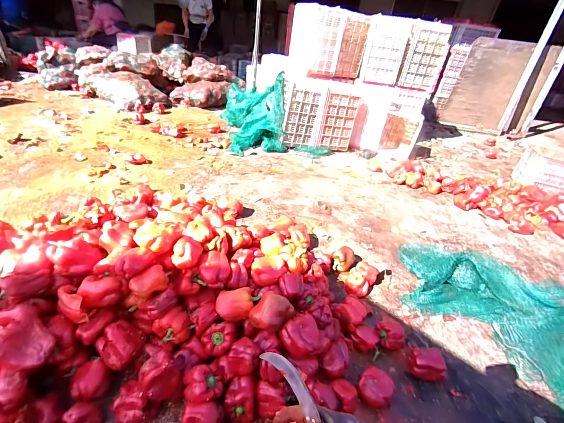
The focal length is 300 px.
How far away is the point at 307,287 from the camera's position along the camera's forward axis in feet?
2.835

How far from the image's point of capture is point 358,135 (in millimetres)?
1684

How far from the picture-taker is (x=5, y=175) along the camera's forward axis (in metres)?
1.206

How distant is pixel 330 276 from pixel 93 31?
80.71 inches

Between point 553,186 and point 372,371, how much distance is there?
3.401ft

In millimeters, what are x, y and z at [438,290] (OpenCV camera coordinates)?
(504, 254, 953)

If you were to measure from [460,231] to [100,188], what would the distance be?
153.5 cm

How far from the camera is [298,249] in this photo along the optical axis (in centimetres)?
92.4

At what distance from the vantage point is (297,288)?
2.675 feet

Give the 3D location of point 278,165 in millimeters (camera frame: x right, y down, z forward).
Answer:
(-19, -258, 1666)

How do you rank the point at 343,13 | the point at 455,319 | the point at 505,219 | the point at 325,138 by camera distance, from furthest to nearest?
the point at 325,138 > the point at 343,13 > the point at 505,219 > the point at 455,319

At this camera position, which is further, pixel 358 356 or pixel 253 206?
pixel 253 206

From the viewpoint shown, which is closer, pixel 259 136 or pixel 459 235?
pixel 459 235

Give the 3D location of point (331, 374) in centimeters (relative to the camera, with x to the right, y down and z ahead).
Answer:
(12.4, 40.6, 74.0)

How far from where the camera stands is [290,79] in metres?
1.482

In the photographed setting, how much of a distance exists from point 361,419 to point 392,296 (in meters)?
0.416

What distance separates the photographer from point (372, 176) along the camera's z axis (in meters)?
1.591

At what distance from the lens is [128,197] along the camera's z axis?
1191mm

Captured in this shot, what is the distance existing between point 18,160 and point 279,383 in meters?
1.417

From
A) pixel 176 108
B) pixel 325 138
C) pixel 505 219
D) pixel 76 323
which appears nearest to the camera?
pixel 76 323

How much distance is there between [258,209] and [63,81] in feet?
4.580

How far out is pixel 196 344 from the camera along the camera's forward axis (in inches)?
29.74
